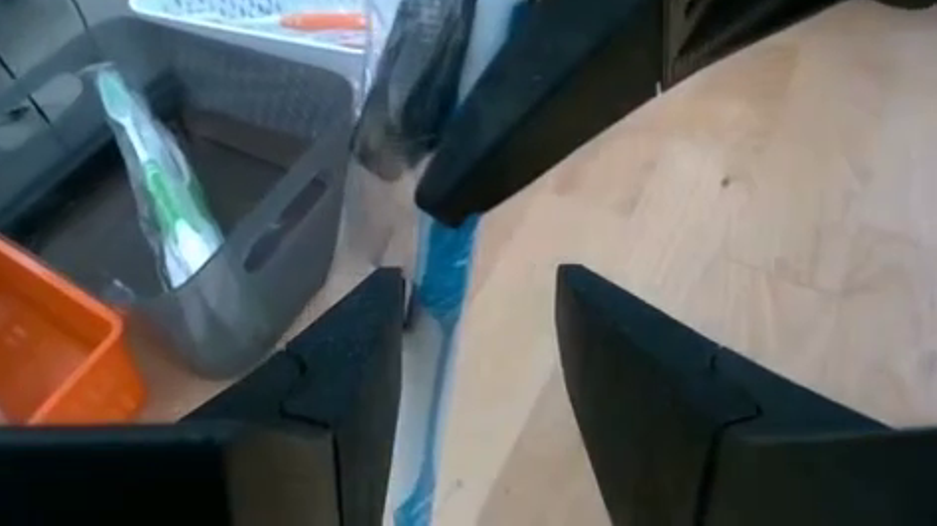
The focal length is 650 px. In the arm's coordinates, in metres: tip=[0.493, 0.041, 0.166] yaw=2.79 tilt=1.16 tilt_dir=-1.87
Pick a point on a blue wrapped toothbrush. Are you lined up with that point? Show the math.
Blue wrapped toothbrush: pixel (439, 288)
Where the gripper would land, going straight down: (473, 287)
Gap right in the picture ~ -0.005 m
Gap up in the picture ~ -0.009 m
Picture right, in the arm's axes = (cos(yaw), sin(yaw)) = (cos(2.79), sin(2.79)) = (-0.939, 0.344)
Picture up, in the arm's axes = (-sin(yaw), cos(yaw)) = (-0.344, -0.939)
Move = gap right * picture right + gap up * picture up = -0.005 * (-0.939, 0.344) + (-0.009) * (-0.344, -0.939) = (0.008, 0.007) m
Target = tip + move = (0.493, 0.041) + (0.008, 0.007) = (0.501, 0.048) m
Length of the move = sqrt(0.008**2 + 0.007**2) = 0.011 m
Lined up (within 0.02 m)? 0.011 < 0.02, so yes
